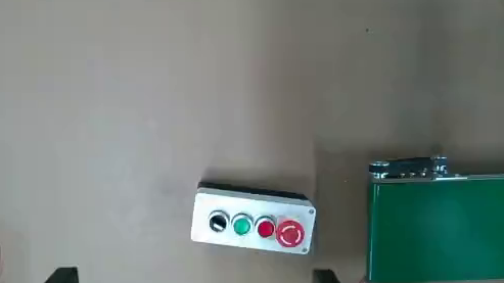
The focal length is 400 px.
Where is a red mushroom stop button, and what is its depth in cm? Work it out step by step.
Pixel: (289, 232)
Endpoints: (276, 233), (304, 233)
Size in pixels = 304 - 276 = 28 px
Real size ≈ 3.8 cm
Depth = focal length × real size / size in pixels = 400 × 3.8 / 28 = 54.3 cm
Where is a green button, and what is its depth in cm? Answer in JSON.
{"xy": [241, 223], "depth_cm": 54.7}
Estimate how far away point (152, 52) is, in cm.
58.5
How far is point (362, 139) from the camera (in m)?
0.608
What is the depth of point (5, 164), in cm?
61.0
